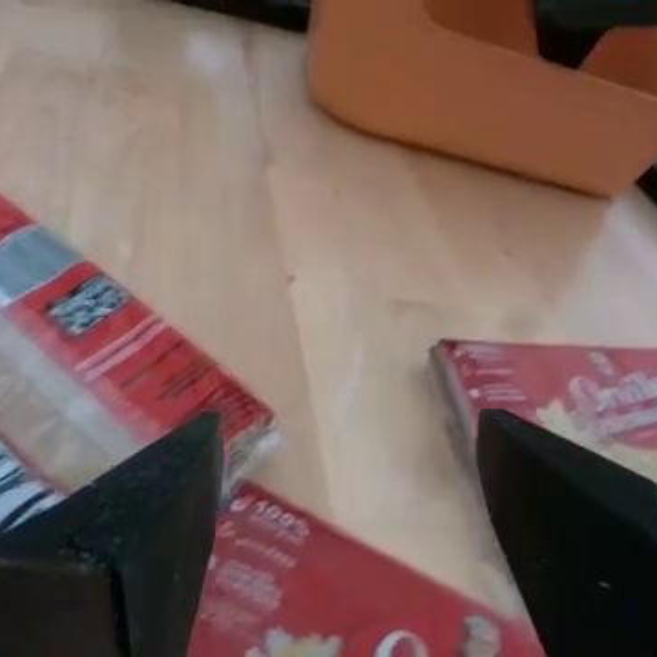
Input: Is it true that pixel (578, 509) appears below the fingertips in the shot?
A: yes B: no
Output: A: yes
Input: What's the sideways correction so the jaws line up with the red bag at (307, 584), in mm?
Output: left: 6 mm
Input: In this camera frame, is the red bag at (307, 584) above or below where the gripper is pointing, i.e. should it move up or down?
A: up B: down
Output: B: down
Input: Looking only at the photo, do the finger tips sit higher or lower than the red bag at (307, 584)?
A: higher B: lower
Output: A: higher
